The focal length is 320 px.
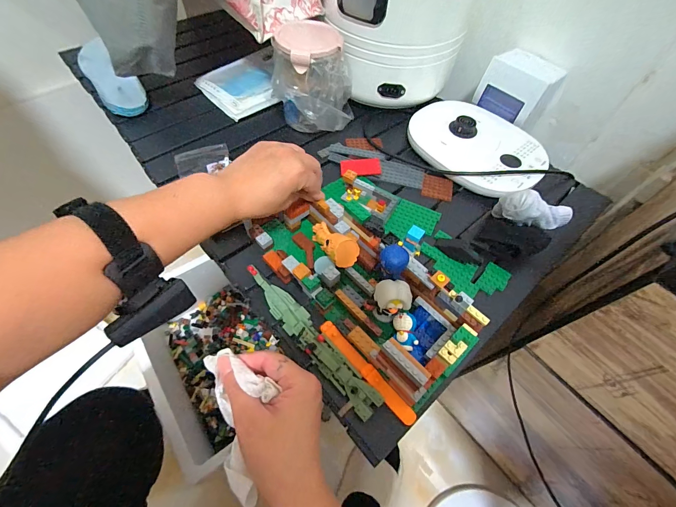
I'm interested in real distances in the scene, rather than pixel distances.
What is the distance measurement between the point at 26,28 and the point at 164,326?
765 mm

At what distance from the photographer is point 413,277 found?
0.363 m

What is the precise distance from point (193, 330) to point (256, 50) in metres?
0.682

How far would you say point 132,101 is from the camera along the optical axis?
56.7cm

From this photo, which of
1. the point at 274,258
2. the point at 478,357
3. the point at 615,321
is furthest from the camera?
the point at 478,357

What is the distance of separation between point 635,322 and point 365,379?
253 mm

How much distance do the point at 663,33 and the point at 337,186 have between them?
52.1 cm

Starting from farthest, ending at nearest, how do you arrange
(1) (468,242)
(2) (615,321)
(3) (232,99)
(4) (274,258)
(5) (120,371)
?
1. (5) (120,371)
2. (3) (232,99)
3. (1) (468,242)
4. (4) (274,258)
5. (2) (615,321)

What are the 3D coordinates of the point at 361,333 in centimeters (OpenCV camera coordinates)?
(2.6, 9.0, 35.3)

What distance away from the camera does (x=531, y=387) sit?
0.438m

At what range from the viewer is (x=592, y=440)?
0.404 metres

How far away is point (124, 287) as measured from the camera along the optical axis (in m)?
0.239

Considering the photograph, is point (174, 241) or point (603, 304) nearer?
point (174, 241)

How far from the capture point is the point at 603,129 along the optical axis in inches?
22.68

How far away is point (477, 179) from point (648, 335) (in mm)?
292

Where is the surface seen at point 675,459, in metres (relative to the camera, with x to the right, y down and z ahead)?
(0.353, 0.215, 0.329)

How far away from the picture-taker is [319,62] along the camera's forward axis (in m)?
0.456

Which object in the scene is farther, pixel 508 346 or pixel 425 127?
pixel 425 127

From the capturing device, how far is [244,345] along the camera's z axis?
31.35 inches

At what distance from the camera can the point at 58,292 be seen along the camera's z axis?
0.668ft

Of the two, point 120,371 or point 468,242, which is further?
point 120,371

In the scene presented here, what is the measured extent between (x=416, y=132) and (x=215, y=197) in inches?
15.47

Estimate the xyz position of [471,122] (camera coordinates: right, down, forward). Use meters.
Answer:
(0.226, -0.222, 0.533)
